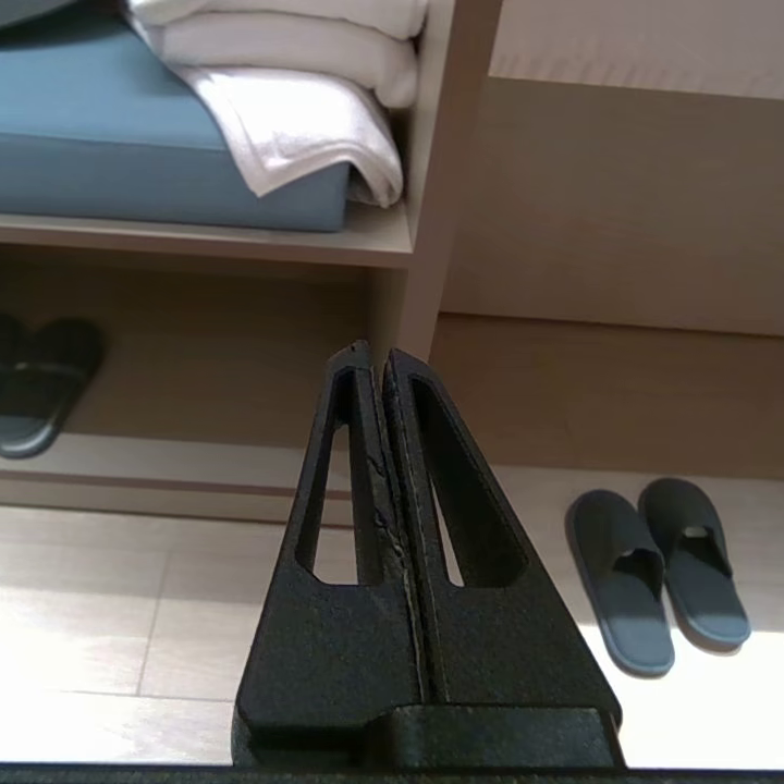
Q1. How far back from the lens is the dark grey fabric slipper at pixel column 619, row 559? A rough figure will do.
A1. 89 cm

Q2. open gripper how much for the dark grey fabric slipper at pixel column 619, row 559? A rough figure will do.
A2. 10 cm

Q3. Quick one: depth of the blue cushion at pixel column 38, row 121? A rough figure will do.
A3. 66 cm

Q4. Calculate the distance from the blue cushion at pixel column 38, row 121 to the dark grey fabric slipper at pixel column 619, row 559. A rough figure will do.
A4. 83 cm

